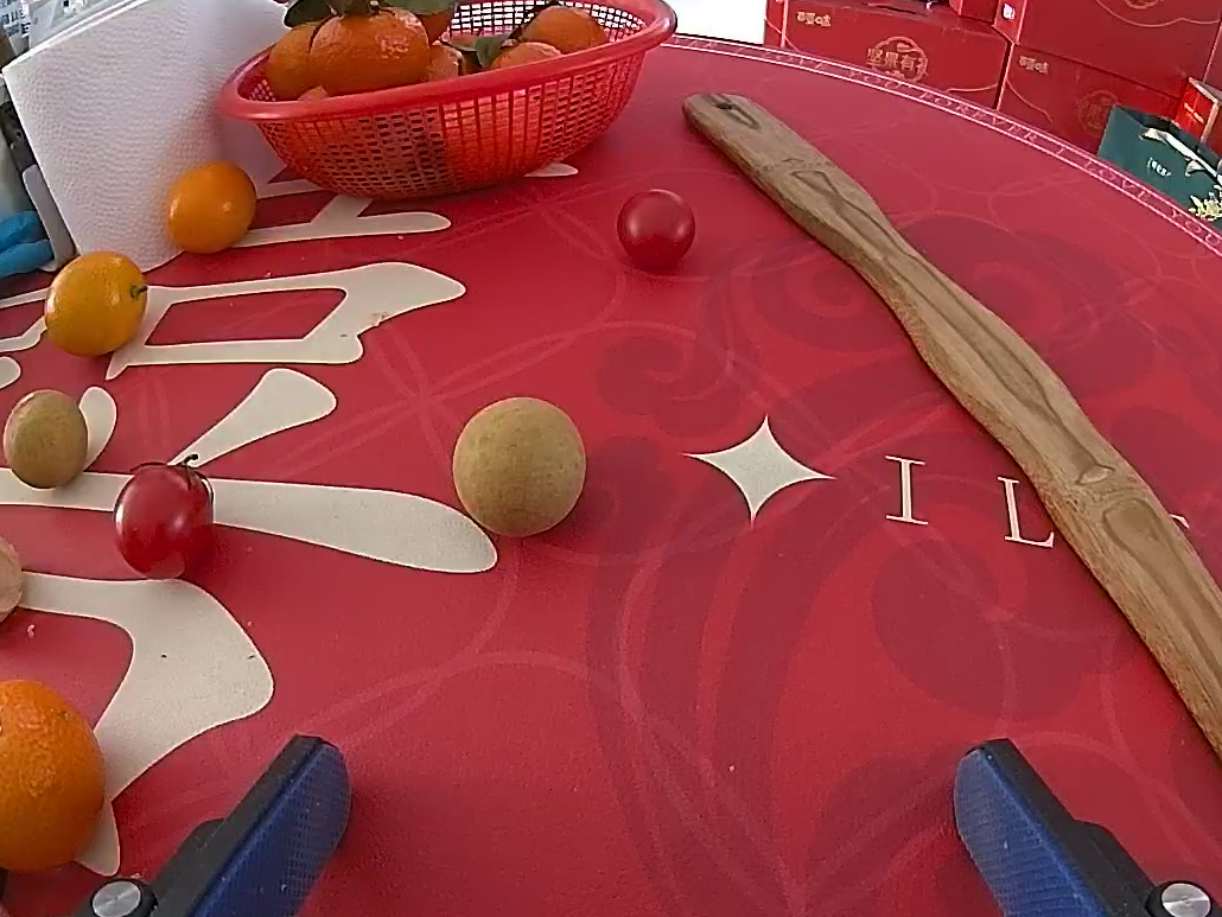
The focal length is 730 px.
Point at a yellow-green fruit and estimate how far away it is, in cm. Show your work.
Position in the image: (521, 449)
Opposite edges: (519, 397), (519, 536)
Apparent size = 536 - 397 = 139 px
Physical size ≈ 2.5 cm
Depth = focal length · physical size / apparent size = 730 · 2.5 / 139 = 13.1 cm
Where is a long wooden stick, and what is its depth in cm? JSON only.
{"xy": [1107, 513], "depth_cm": 13.5}
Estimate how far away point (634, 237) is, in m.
0.19
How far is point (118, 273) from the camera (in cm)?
16.7
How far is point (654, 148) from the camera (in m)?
0.25
